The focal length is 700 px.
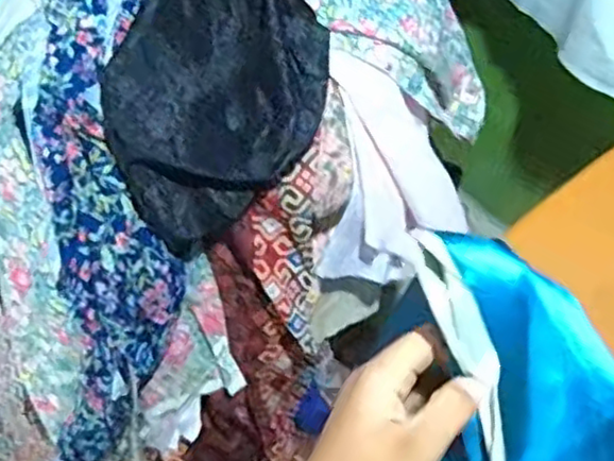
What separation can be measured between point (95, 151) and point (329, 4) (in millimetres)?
300

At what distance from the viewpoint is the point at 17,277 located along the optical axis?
0.78 metres

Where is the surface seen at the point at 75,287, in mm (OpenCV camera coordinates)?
(-243, 59, 748)

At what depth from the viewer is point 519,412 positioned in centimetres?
38.0

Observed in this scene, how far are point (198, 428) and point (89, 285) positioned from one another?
282 mm

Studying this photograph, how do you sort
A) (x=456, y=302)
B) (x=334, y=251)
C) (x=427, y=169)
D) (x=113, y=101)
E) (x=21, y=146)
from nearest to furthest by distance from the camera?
(x=456, y=302) < (x=113, y=101) < (x=21, y=146) < (x=334, y=251) < (x=427, y=169)

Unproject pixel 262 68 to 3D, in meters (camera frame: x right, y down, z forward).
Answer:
(-0.044, -0.166, 0.709)

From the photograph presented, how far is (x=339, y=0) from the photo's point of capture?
0.77 meters

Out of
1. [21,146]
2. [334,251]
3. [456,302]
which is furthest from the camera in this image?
[334,251]

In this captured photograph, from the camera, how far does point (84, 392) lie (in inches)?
32.46

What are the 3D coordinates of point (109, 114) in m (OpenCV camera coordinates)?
(-0.181, -0.108, 0.648)

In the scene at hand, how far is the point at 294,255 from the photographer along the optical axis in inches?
31.92

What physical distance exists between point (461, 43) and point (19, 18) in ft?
1.86

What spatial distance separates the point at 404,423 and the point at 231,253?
0.49 meters

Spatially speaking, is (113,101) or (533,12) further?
(533,12)

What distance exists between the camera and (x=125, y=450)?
0.93 meters

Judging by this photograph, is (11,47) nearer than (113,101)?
No

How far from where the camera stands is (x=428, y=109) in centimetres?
86.4

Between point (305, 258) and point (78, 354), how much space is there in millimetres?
276

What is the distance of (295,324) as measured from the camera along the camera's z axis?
0.83 m

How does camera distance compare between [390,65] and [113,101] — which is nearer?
[113,101]

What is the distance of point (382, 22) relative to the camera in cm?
78.7

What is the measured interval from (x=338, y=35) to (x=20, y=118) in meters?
0.35
